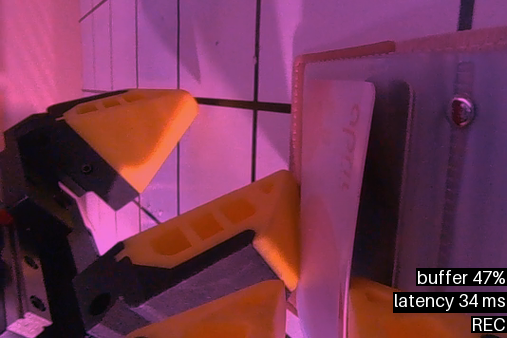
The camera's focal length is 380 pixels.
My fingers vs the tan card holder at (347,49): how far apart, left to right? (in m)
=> Close to 0.012 metres right.
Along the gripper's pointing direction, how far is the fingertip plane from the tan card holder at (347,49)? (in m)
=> Approximately 0.060 metres.
